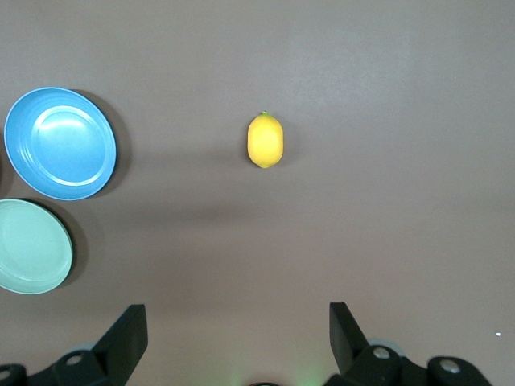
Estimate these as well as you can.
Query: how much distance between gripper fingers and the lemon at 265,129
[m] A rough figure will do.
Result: 0.37 metres from the fingertips.
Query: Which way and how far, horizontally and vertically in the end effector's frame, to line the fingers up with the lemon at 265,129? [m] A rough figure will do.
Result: Go 0.02 metres to the right and 0.12 metres up.
